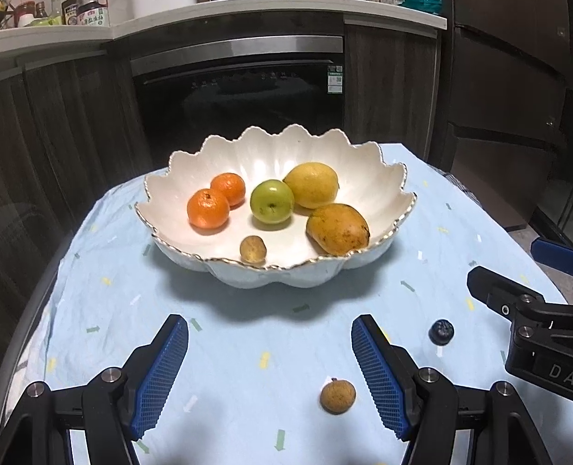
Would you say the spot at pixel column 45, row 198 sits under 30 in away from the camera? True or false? true
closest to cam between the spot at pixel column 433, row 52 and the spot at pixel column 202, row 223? spot at pixel column 202, row 223
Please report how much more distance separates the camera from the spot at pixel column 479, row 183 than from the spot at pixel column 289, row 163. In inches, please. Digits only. 18.0
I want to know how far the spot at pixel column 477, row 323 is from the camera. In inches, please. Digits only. 8.0
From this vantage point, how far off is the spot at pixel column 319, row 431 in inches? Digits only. 5.9
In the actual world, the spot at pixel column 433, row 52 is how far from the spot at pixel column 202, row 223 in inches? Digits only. 34.6
